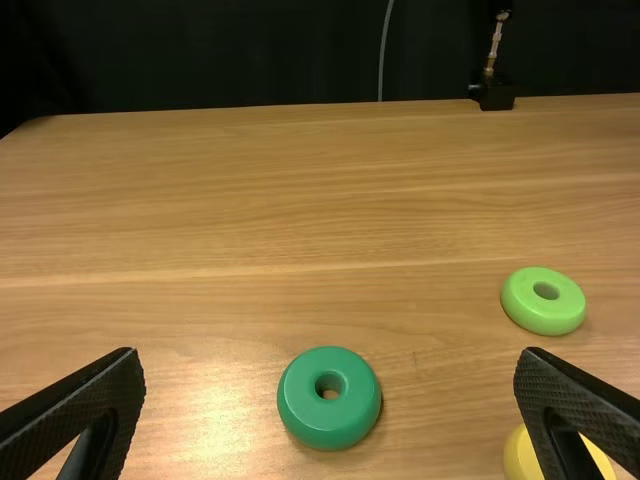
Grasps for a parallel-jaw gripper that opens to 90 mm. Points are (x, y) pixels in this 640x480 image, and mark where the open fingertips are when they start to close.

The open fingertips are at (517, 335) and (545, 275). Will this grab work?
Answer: Yes

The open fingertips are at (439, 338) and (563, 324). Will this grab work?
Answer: No

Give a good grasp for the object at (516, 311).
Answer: [[487, 283], [597, 333]]

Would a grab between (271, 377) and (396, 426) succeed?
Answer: Yes

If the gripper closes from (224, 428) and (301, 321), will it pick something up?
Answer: No

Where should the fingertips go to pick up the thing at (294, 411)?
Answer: [[260, 404], [396, 401]]

